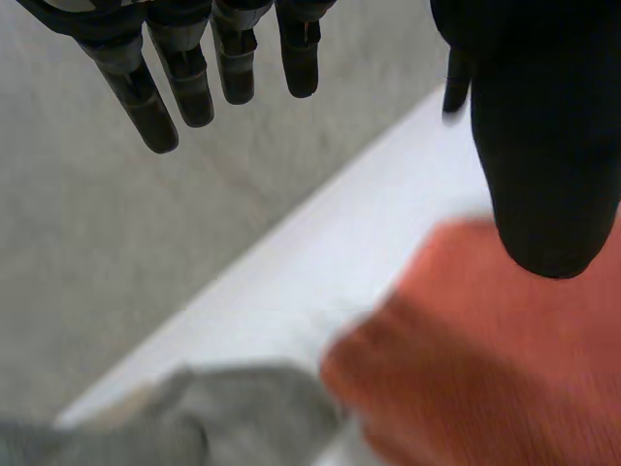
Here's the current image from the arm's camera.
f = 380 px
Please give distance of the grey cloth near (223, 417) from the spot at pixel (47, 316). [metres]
roughly 0.461 metres
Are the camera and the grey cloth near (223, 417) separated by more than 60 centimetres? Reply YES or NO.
NO
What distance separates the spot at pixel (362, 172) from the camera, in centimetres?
Depth: 69.1 centimetres.
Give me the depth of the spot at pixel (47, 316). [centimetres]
Roughly 60.8 centimetres from the viewpoint.
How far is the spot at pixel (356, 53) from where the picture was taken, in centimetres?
Around 75.7 centimetres.
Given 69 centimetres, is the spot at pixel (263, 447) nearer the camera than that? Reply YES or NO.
YES
